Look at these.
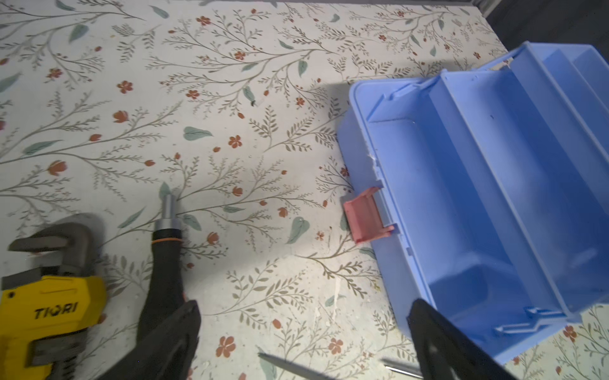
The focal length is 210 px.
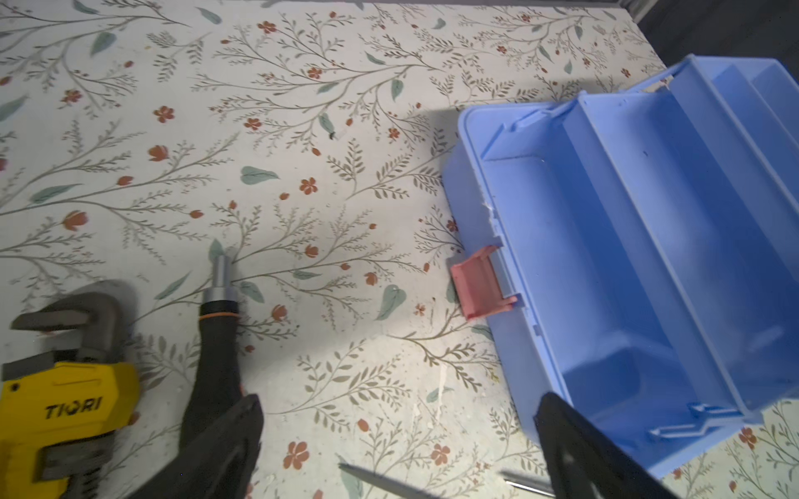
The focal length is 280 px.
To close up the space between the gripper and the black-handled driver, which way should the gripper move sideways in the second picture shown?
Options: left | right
left
